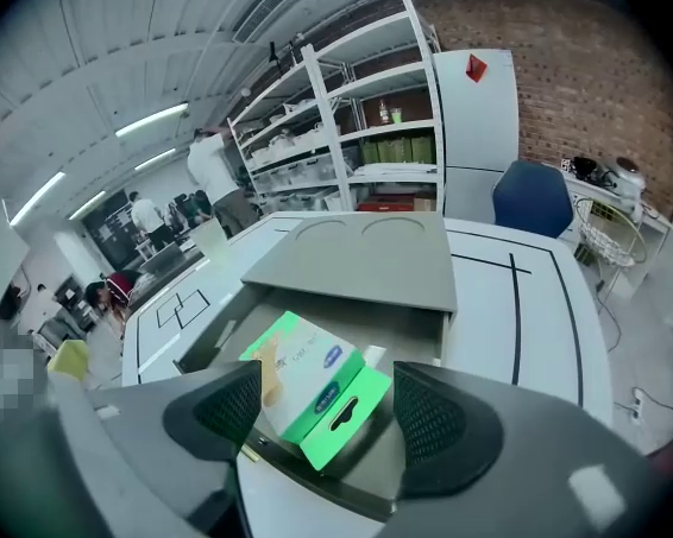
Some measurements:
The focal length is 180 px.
<question>the depth at the open box at <426, 334>, in centimeters? Answer in a sentence.</question>
<answer>The estimated depth of the open box at <426, 334> from the camera is 15.1 centimeters.</answer>
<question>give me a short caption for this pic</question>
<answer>gripper over a green and white carton in a drawer</answer>
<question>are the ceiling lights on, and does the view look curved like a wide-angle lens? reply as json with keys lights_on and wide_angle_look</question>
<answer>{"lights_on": true, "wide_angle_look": true}</answer>
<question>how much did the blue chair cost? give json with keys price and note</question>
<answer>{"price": null, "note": "can't tell the price from a photo"}</answer>
<question>What's farther from the viewpoint: point <276, 252> or point <291, 118>? Answer in a sentence.</question>
<answer>Of point <276, 252> and point <291, 118>, the one with the larger depth is point <291, 118>.</answer>
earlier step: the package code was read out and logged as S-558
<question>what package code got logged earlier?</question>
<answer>S-558</answer>
<question>In three-dimensional space, how far apart are the open box at <426, 334> and point <307, 145>, in centimeters? Answer in a sentence.</question>
<answer>Point <307, 145> lies at a distance from the open box at <426, 334> of about 213.2 centimeters.</answer>
